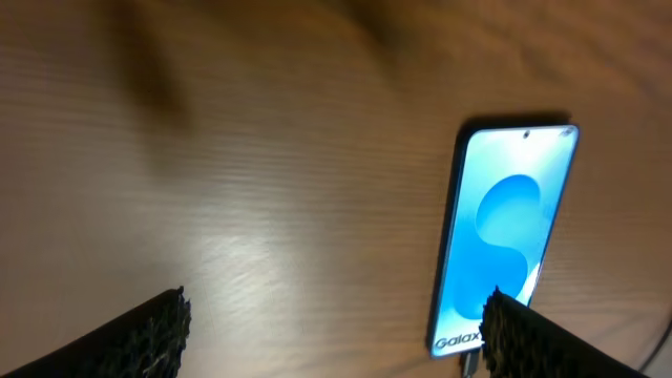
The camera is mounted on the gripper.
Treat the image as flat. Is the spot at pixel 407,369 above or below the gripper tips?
Below.
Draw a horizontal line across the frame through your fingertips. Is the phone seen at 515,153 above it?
Yes.
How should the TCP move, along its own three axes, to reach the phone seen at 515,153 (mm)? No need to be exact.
Right by 96mm, up by 8mm, forward by 103mm.
